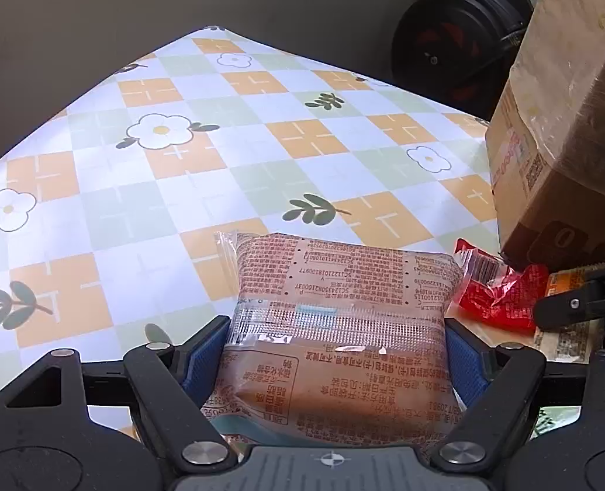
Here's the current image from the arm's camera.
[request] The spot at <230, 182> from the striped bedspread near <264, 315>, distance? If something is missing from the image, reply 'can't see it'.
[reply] can't see it
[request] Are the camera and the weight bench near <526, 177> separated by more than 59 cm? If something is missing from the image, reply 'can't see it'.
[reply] can't see it
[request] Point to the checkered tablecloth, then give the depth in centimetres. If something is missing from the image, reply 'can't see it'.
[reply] <167, 177>, 29.2 cm
